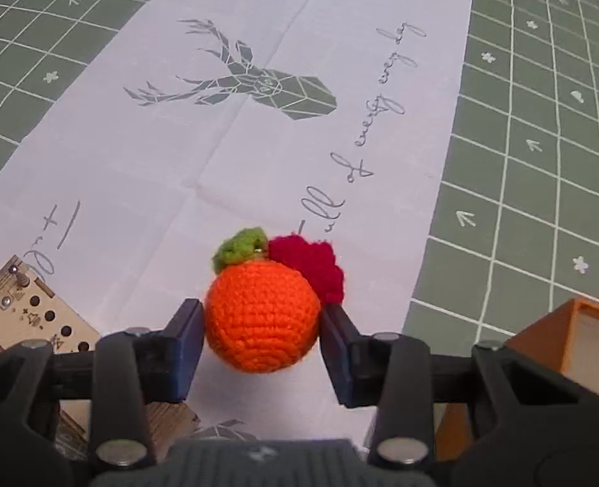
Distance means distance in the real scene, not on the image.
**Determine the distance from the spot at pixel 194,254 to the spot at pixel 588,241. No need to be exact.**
Best guess: 0.29 m.

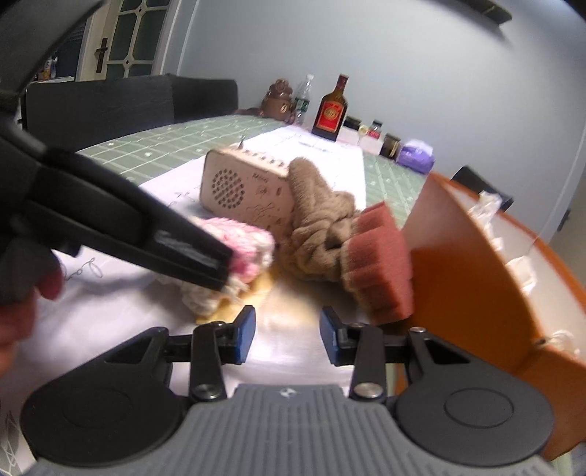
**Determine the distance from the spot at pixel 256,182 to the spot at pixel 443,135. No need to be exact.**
Best guess: 1.08 m.

